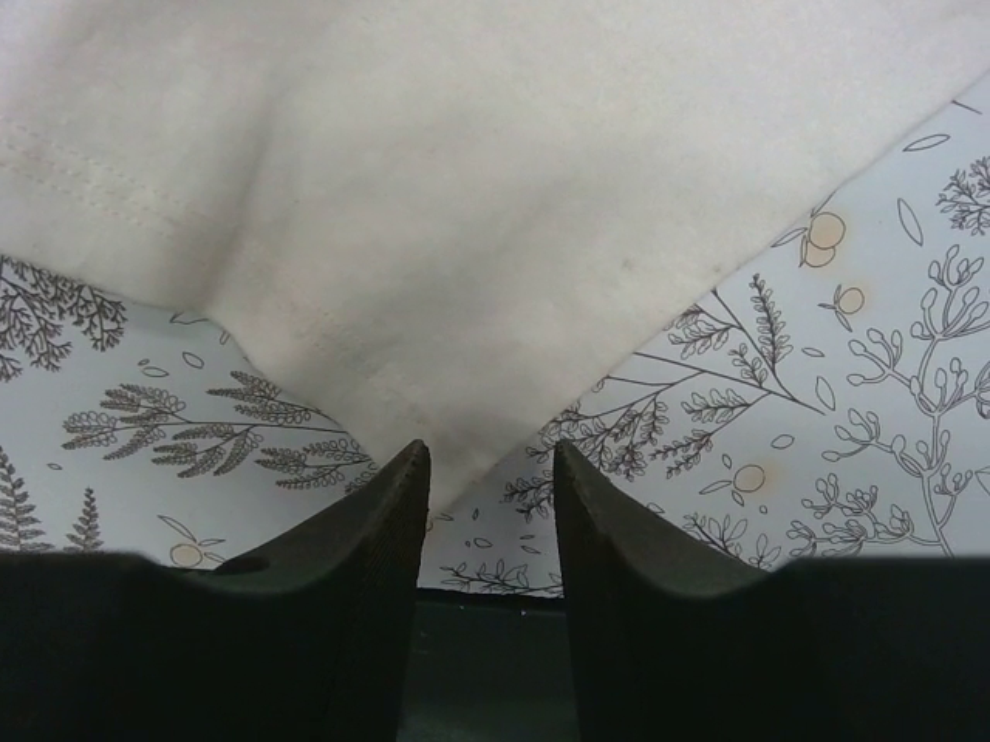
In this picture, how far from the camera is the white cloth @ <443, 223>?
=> About 5.6 inches.
